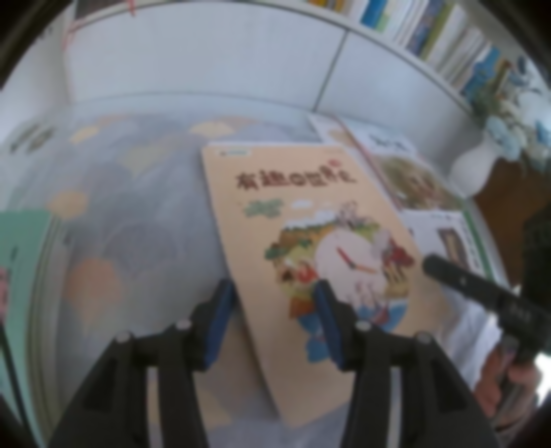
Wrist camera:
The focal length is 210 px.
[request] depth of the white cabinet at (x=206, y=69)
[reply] 0.251 m.
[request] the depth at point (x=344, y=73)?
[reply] 0.267 m.
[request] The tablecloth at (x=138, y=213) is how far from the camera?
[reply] 0.135 m.
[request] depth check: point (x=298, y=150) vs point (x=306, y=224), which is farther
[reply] Point (x=298, y=150).
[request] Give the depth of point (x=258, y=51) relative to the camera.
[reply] 0.235 m.
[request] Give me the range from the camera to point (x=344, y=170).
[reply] 0.212 m.
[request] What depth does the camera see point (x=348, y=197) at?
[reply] 0.188 m.
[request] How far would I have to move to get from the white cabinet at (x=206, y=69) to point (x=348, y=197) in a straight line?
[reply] 0.291 m.
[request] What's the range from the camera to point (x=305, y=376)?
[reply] 0.096 m.
